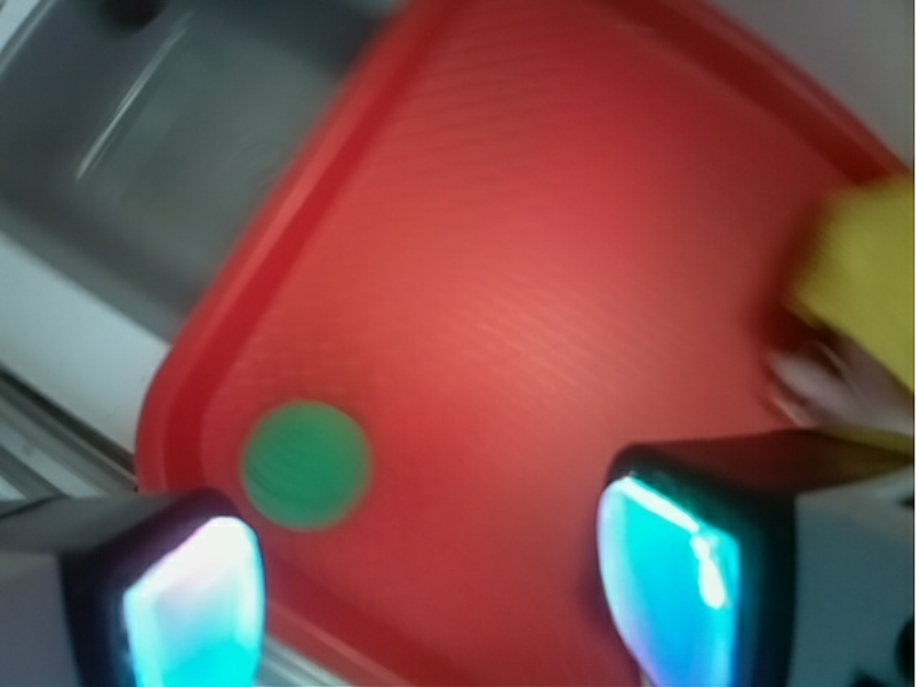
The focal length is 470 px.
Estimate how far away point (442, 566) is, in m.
0.176
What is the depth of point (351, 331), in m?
0.182
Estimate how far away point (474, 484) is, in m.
0.179
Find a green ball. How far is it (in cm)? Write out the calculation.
Position in the image: (307, 451)
Endpoints: (242, 465), (368, 465)
Apparent span = 368 − 242 = 126 px
Physical span ≈ 4.8 cm
Distance from the camera = focal length × physical span ÷ apparent span = 470 × 4.8 ÷ 126 = 17.9 cm
